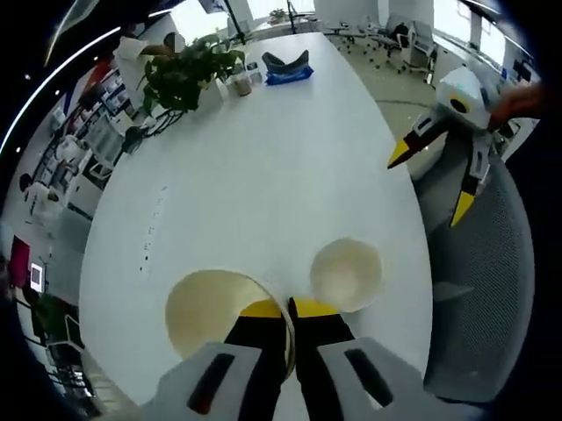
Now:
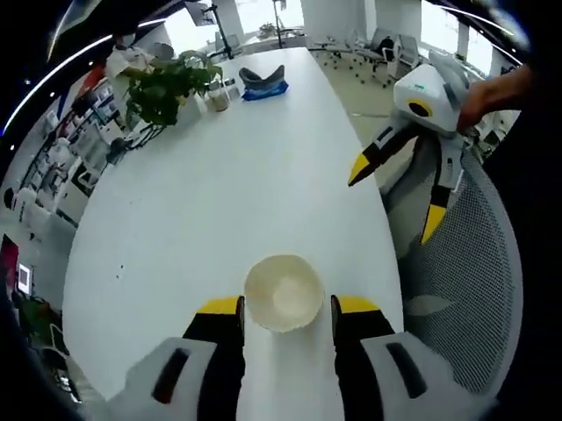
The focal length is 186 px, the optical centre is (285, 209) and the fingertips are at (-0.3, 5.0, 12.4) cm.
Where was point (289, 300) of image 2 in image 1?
[350, 283]
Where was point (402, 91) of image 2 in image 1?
[446, 88]
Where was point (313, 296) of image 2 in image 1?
[373, 278]
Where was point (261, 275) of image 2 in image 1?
[327, 258]
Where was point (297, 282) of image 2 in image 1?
[359, 265]
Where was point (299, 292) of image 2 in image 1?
[360, 275]
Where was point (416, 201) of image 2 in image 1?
[446, 188]
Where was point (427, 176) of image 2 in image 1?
[457, 166]
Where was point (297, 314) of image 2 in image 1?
[358, 298]
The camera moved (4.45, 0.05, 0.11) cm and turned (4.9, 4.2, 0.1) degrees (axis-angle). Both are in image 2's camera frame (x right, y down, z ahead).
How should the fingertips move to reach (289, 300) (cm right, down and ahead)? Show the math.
Same point in image 1: (350, 283)
Lens distortion: too large to triangulate
Estimated depth ≈ 16.7 cm
Right of the camera ≈ 0.4 cm
Down from the camera ≈ 8.9 cm
Offset = (right, down, depth) - fingertips = (0.4, 8.9, 16.7) - (-0.3, 5.0, 12.4) = (0.7, 3.9, 4.3) cm
Is that point where the fingertips would close? no
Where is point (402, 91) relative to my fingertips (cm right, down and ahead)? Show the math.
Same point in image 1: (446, 88)
Lens distortion: too large to triangulate
Estimated depth ≈ 13.0 cm
Right of the camera ≈ 11.7 cm
Down from the camera ≈ -11.8 cm
Offset = (right, down, depth) - fingertips = (11.7, -11.8, 13.0) - (-0.3, 5.0, 12.4) = (12.0, -16.8, 0.6) cm
Is that point where the fingertips would close? no
